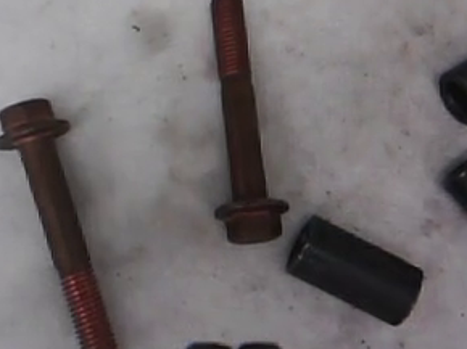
> Grasp planning: width of the sleeve, in cm?
1.7 centimeters
> i need the depth for the sleeve
Use cm.
21.2 centimeters
> How long is the sleeve, in cm?
3.6 centimeters
